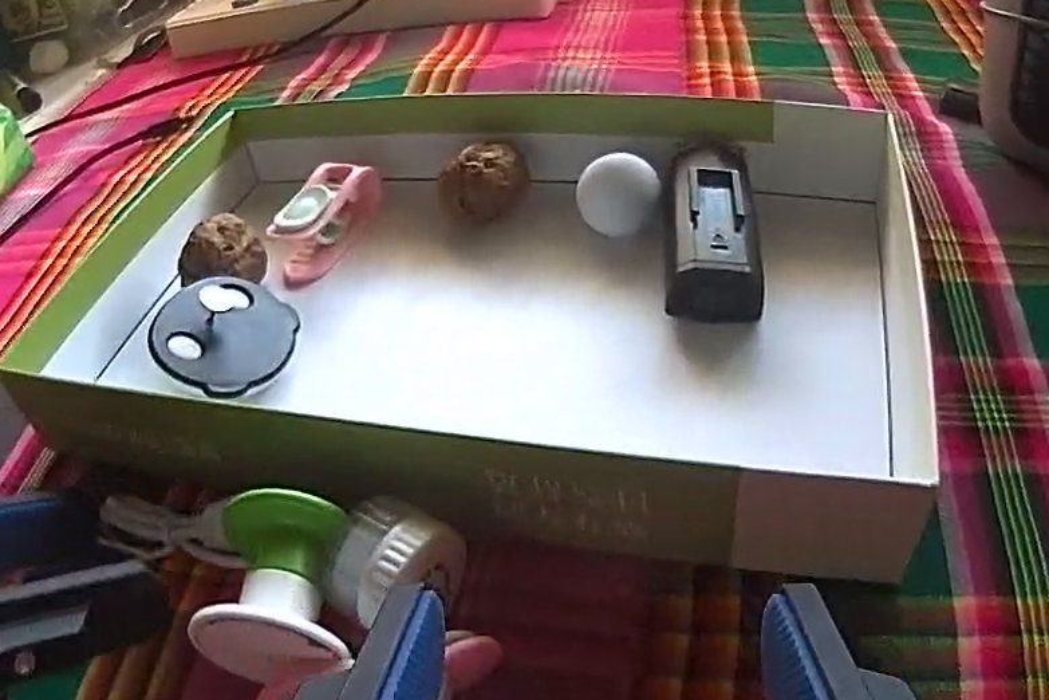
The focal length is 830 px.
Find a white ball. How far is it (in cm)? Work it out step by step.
Position in the image: (619, 192)
Edge pixels: (575, 194), (661, 194)
Size in pixels = 661 − 575 = 86 px
True size ≈ 2.6 cm
Depth = focal length × true size ÷ size in pixels = 830 × 2.6 ÷ 86 = 25.1 cm
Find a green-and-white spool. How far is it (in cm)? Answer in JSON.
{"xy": [282, 558], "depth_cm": 15.4}
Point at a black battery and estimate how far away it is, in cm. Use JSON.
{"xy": [713, 250], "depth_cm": 21.4}
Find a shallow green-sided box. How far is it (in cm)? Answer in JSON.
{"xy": [523, 471], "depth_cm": 15.8}
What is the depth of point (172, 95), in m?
0.402
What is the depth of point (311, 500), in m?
0.155
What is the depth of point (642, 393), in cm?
20.8
